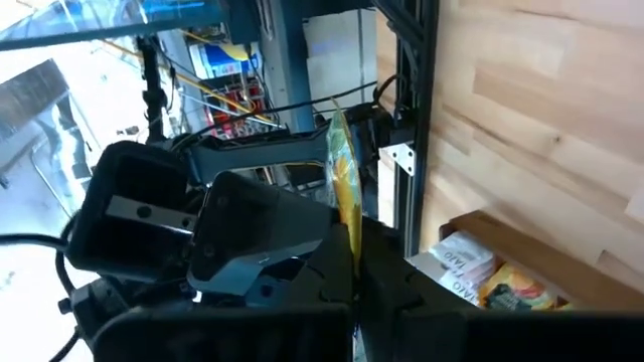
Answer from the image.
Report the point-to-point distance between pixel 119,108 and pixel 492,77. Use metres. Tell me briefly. About 4.52 m, straight-line.
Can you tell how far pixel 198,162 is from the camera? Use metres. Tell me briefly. Pixel 198,162 sits about 0.50 m away.
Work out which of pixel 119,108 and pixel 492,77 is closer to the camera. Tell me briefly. That's pixel 492,77.
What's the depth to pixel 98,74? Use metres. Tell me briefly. I'd estimate 3.75 m.
